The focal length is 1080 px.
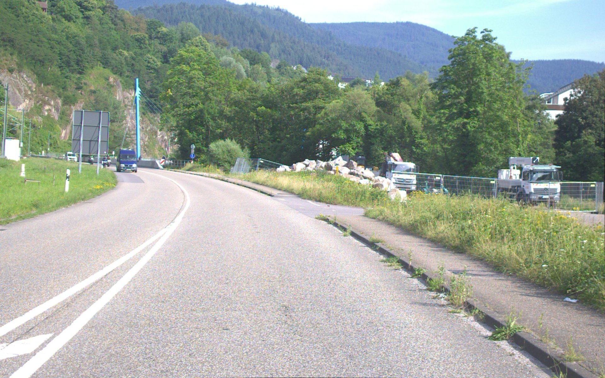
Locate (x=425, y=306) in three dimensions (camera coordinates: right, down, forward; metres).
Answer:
(1.44, 1.38, 12.41)

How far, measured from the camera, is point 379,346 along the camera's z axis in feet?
31.6

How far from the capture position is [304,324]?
35.5 ft

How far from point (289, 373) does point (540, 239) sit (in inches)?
373

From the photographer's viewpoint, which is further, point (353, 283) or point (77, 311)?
point (353, 283)

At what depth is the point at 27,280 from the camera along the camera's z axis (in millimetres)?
14542

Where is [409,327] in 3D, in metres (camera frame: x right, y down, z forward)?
(1.08, 1.41, 10.76)

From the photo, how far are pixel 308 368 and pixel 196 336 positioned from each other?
6.13ft

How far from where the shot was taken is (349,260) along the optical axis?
18.4m

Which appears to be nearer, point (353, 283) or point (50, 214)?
point (353, 283)

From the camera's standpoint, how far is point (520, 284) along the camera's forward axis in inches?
564

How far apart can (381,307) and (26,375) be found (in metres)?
5.30

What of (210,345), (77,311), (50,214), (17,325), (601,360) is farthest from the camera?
(50,214)

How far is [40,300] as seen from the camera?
1241 cm

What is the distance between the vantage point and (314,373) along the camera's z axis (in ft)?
27.5

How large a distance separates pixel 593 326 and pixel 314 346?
112 inches

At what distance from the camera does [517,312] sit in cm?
1104

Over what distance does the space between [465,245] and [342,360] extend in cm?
1122

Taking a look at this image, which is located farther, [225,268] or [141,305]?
[225,268]

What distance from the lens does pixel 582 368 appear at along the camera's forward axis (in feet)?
26.4

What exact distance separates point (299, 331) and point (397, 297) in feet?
9.69

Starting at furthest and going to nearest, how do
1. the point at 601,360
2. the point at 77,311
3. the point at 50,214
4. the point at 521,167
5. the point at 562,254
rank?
1. the point at 521,167
2. the point at 50,214
3. the point at 562,254
4. the point at 77,311
5. the point at 601,360

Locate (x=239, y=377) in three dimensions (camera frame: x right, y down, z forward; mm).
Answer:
(-458, 1437, 8097)
